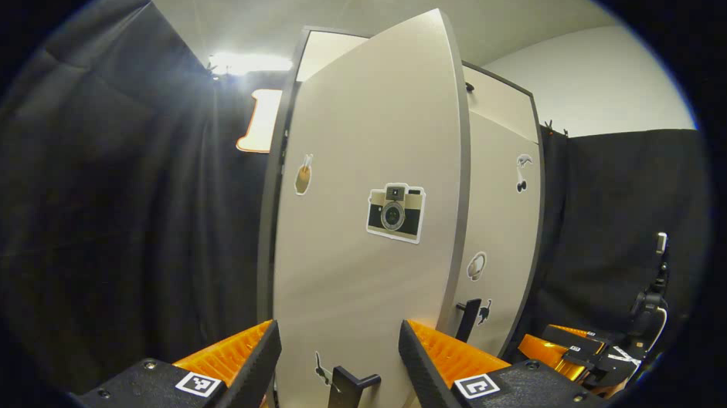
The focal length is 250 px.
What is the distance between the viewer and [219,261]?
60.9cm

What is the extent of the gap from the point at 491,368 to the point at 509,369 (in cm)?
1.4

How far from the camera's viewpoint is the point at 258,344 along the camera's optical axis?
9.6 cm

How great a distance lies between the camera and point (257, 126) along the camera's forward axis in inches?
26.40

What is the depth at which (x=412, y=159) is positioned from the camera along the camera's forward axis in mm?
146

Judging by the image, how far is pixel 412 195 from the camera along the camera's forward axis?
14.3 cm

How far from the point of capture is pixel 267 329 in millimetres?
115

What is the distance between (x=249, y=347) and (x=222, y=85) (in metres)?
0.855

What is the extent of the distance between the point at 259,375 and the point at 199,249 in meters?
0.650

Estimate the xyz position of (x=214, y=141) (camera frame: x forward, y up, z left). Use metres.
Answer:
(0.621, 0.220, 0.440)

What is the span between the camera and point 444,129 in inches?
5.09

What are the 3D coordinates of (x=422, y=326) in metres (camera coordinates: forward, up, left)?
(0.120, -0.077, -0.035)

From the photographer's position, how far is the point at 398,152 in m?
0.155

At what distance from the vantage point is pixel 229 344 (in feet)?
0.286

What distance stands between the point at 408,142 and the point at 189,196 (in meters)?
0.663

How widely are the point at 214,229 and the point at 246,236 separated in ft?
0.323

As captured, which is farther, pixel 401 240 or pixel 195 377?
pixel 401 240

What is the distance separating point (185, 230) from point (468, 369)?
0.718 m

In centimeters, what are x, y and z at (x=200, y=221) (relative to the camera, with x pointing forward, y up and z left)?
(58.2, -5.2, 45.5)
